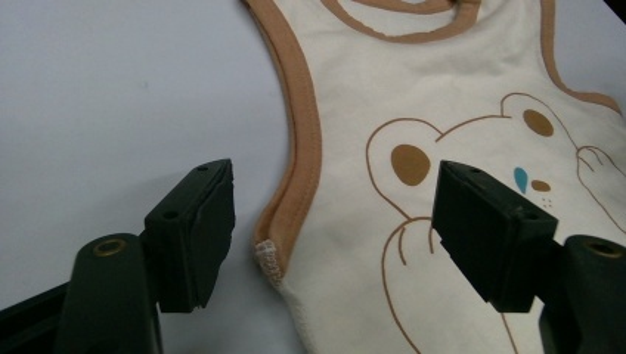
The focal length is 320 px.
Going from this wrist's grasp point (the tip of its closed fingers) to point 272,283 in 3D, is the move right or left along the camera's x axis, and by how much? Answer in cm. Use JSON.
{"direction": "left", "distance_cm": 2.4}

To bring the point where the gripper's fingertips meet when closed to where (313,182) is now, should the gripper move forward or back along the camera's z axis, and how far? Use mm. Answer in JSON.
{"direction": "forward", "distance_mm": 20}

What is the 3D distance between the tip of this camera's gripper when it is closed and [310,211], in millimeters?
20

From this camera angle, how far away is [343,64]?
6.77 inches

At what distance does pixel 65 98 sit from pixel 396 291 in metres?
0.145

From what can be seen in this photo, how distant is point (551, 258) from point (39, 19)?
19.0 centimetres

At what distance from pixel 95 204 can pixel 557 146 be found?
0.821 ft

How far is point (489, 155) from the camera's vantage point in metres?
0.178

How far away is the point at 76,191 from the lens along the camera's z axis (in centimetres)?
10.6

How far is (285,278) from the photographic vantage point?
0.115m

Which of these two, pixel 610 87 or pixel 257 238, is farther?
pixel 610 87

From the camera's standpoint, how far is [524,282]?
7.2 centimetres

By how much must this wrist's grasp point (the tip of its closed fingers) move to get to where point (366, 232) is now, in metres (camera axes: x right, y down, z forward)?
(0.013, 0.015, 0.019)

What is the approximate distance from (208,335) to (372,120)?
0.387 ft

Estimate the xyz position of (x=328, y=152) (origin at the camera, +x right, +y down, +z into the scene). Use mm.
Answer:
(7, -11, 144)

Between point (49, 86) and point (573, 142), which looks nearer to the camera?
point (49, 86)

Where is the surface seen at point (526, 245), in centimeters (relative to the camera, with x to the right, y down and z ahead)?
(4.7, 1.5, 7.0)

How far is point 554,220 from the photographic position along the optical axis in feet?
0.225

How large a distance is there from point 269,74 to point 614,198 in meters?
0.224

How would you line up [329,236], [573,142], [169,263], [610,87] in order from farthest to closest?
1. [610,87]
2. [573,142]
3. [329,236]
4. [169,263]

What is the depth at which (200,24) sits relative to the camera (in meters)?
0.153

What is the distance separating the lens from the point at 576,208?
183 mm

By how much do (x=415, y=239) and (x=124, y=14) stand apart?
0.163 metres

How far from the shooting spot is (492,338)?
0.130 meters

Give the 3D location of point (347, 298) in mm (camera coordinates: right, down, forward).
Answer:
(13, 45, 119)

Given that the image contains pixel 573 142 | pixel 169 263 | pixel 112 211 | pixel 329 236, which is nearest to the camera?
pixel 169 263
